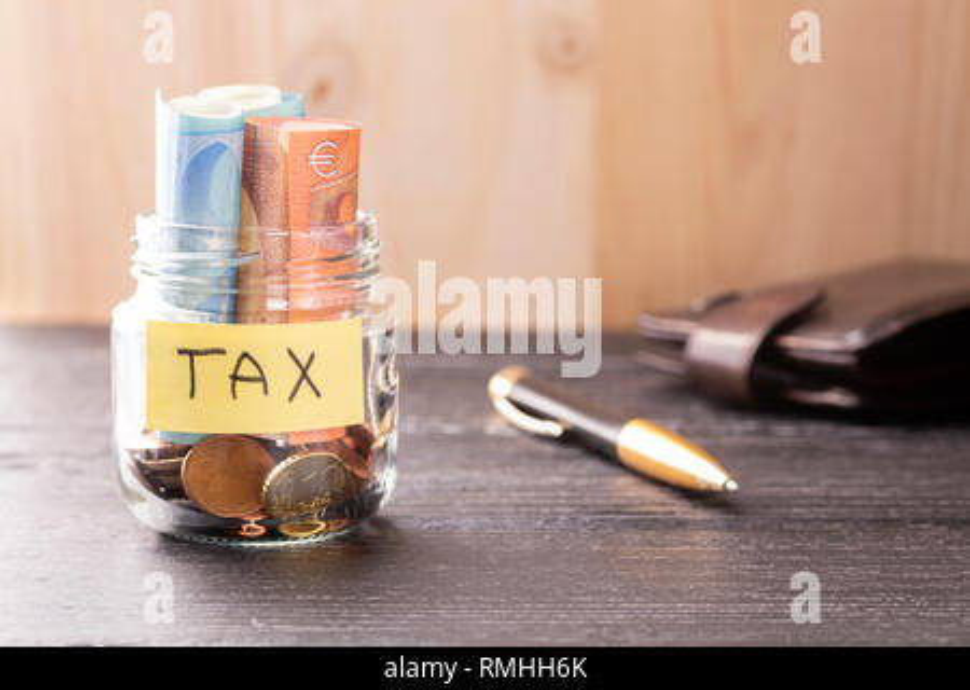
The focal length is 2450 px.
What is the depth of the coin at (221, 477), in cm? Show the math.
Opposite edges: (180, 467), (272, 467)
Actual size across the line of sight ≈ 2.0 cm
Size in the image = 272 - 180 = 92 px
Depth = focal length * actual size / size in the image = 2450 * 2.0 / 92 = 53.3 cm
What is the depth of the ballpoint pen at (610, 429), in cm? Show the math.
Opposite edges: (487, 383), (738, 489)
Actual size across the line of sight ≈ 7.0 cm
Size in the image = sqrt((738 - 487)^2 + (489 - 383)^2) = 272 px
Depth = focal length * actual size / size in the image = 2450 * 7.0 / 272 = 63.1 cm
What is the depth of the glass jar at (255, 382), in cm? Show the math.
Opposite edges: (278, 233), (278, 545)
Actual size across the line of sight ≈ 6.9 cm
Size in the image = 545 - 233 = 312 px
Depth = focal length * actual size / size in the image = 2450 * 6.9 / 312 = 54.2 cm
